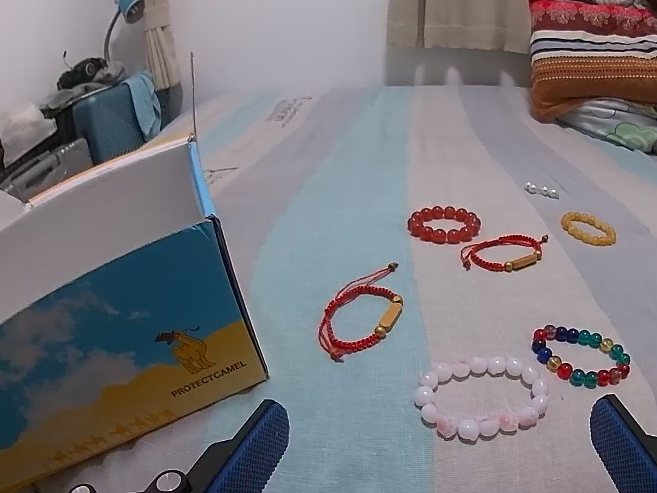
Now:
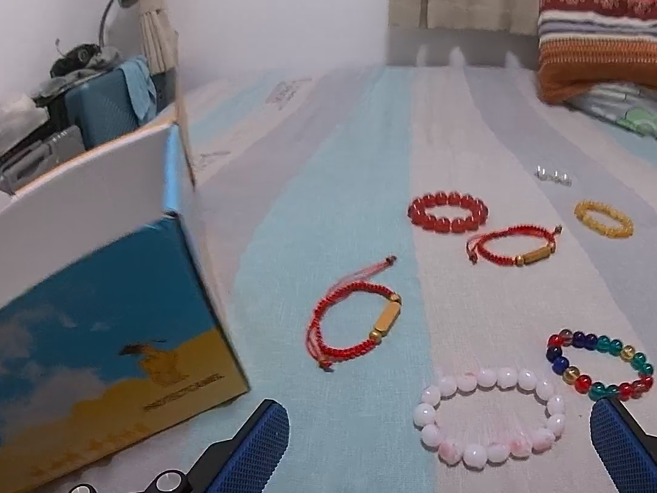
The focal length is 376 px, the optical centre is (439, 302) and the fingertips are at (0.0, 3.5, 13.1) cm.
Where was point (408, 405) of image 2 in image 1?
[409, 388]
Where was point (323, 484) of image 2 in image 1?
[332, 457]
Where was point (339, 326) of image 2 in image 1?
[347, 322]
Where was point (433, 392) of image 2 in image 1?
[431, 377]
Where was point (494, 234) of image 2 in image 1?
[486, 243]
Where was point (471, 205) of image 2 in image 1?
[465, 218]
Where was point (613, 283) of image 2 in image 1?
[595, 285]
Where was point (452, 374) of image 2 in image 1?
[447, 362]
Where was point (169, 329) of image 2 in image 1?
[202, 319]
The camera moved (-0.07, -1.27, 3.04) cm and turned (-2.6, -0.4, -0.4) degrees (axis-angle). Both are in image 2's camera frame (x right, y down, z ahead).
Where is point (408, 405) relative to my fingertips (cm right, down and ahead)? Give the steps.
In image 1: (409, 388)
Lens distortion: small
With the camera's turn undone = (409, 388) rotated by (2.6, 0.4, 0.4) degrees = (411, 370)
Disparity in y = 370 - 405 = -35 px
Pixels from centre = 370 - 302 = 68 px
Depth = (focal length × move down - pixels from centre × move ahead) / disparity = (376 × (-1.27) - 68 × 3.04) / (-35) = (-477.52 - 206.72) / (-35) = -684.24 / (-35) = 19.5 cm
Right of the camera ≈ -1.6 cm
Down from the camera ≈ 5.6 cm
Offset = (right, down, depth) - fingertips = (-1.6, 5.6, 19.5) - (0.0, 3.5, 13.1) = (-1.6, 2.1, 6.4) cm
Is that point where the fingertips would close? no
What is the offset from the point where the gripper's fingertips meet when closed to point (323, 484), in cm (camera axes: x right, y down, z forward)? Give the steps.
In image 1: (332, 457)
Lens distortion: too large to triangulate
Depth ≈ 16.4 cm
Right of the camera ≈ -5.8 cm
Down from the camera ≈ 9.1 cm
Offset = (right, down, depth) - fingertips = (-5.8, 9.1, 16.4) - (0.0, 3.5, 13.1) = (-5.8, 5.6, 3.3) cm
Is that point where the fingertips would close? no
